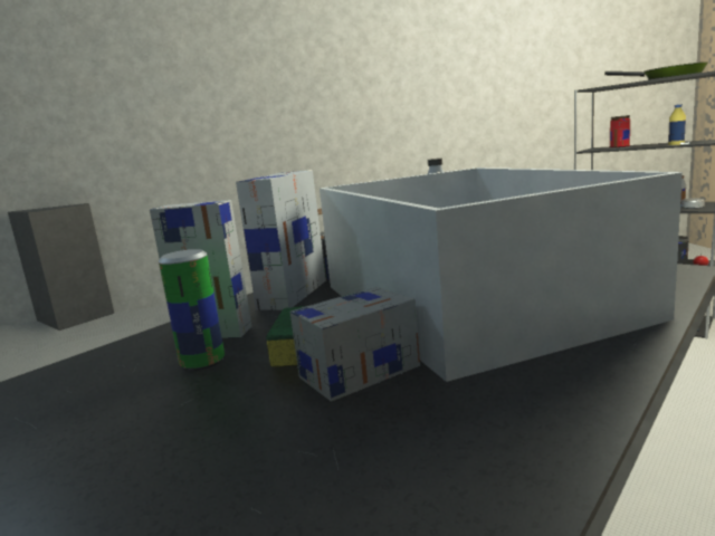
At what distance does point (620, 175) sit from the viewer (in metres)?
0.611

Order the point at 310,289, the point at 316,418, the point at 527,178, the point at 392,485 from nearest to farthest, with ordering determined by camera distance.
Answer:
the point at 392,485
the point at 316,418
the point at 527,178
the point at 310,289

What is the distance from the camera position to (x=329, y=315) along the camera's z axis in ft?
1.613

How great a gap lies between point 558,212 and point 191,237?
0.438 m

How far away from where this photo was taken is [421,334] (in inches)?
20.92

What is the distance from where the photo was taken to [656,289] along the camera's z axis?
56.6 cm

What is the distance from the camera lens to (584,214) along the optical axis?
1.676 feet

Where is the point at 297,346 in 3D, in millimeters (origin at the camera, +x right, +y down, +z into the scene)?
(-62, 82, 520)

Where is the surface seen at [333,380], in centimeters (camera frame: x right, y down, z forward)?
(-2.3, 10.7, 47.6)

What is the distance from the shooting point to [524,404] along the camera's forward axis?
1.444 ft

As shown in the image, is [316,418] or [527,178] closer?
[316,418]

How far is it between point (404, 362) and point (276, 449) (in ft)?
0.548

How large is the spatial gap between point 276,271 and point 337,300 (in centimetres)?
24.2

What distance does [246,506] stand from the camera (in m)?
0.349

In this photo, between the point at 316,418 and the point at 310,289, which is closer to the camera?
the point at 316,418

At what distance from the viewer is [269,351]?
0.563m

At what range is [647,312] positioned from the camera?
22.36 inches

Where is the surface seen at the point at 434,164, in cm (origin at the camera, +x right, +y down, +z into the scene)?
(15.1, -20.4, 98.9)

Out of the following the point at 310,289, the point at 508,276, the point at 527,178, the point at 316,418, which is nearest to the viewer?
the point at 316,418

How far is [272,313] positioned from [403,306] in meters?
0.307

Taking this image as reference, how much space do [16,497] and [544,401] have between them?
43.4 centimetres

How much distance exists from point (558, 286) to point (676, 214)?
0.168 metres
